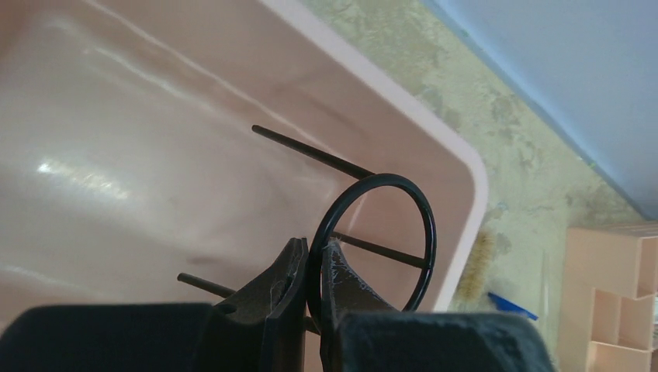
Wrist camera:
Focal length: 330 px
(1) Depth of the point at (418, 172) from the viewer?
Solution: Around 23 centimetres.
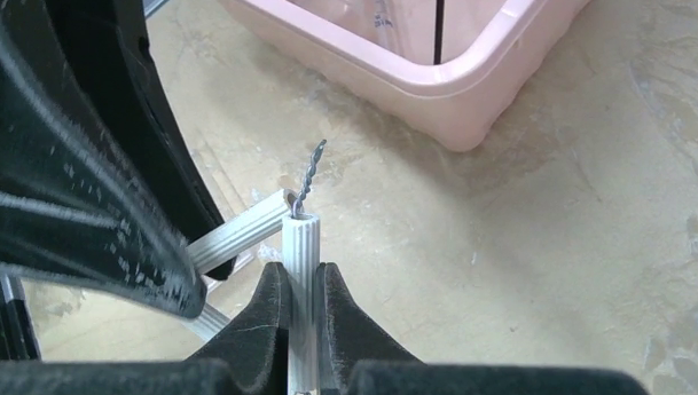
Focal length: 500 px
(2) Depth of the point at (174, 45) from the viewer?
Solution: Around 52 centimetres.
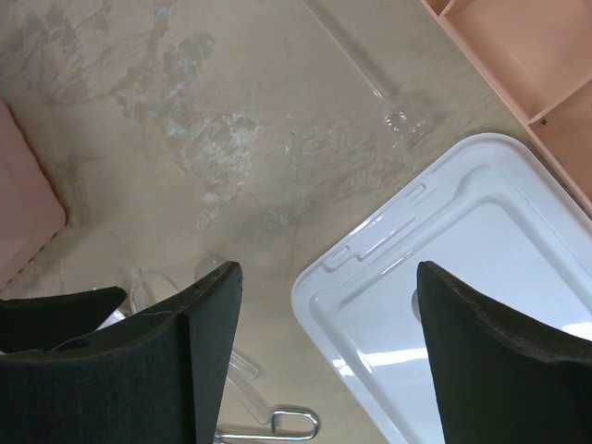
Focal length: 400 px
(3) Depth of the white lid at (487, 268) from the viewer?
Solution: Around 25 centimetres.
